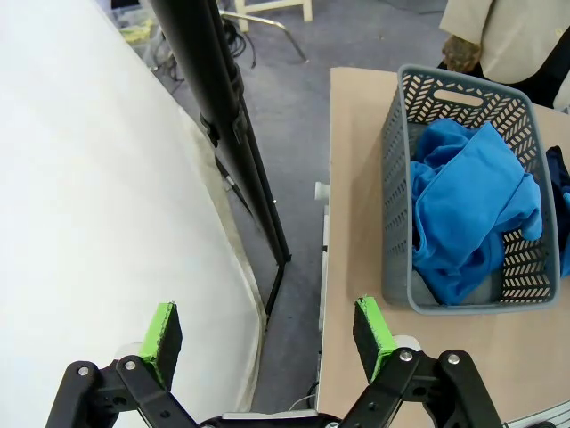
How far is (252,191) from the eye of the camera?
0.36 metres

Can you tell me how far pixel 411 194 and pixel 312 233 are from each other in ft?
3.38

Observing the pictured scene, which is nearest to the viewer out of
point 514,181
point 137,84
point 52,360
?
point 52,360

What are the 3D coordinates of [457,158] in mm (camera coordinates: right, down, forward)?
(194, -65, 323)

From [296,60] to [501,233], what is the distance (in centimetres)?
145.8

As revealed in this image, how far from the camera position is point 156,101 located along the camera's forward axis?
1.10 m

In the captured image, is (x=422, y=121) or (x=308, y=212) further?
(x=308, y=212)

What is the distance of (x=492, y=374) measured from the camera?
14.98 inches

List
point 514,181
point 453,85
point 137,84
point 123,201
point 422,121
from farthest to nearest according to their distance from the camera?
1. point 137,84
2. point 123,201
3. point 422,121
4. point 453,85
5. point 514,181

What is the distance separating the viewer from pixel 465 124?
454mm

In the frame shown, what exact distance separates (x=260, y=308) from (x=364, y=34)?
1.54m

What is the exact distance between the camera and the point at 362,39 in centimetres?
159.2

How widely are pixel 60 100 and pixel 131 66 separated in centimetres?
62.5

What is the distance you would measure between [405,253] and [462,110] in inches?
10.60

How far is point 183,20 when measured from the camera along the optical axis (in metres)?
0.12

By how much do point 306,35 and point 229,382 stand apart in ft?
5.59

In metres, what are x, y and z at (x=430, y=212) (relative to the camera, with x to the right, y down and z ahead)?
(0.155, -0.004, 0.319)

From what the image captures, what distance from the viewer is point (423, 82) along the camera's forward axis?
0.39 meters

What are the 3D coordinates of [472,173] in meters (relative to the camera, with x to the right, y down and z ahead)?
(0.204, -0.047, 0.308)

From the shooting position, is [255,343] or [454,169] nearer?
[454,169]

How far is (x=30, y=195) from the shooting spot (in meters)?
0.30

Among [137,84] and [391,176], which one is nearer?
[391,176]

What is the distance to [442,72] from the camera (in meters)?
0.36
